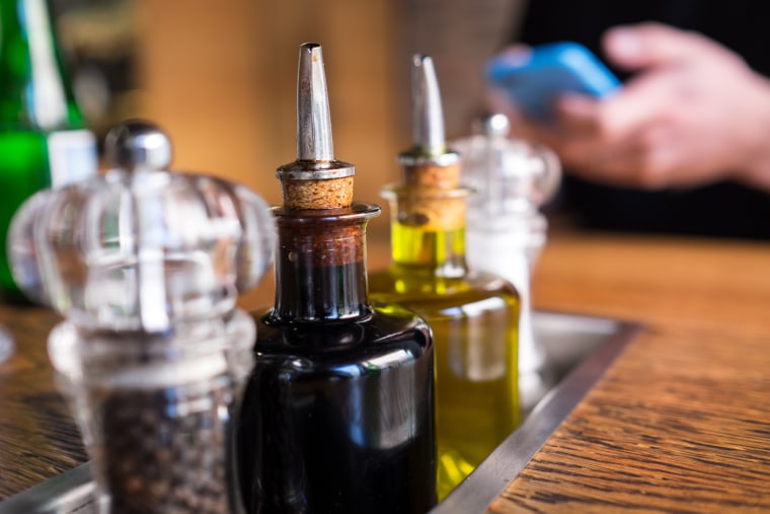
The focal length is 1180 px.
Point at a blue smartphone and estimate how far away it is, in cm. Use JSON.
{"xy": [549, 76], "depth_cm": 81.1}
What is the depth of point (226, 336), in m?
0.332
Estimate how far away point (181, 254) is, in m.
0.334
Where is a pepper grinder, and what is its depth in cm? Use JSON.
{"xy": [510, 225], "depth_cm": 54.7}
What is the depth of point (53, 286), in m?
0.334
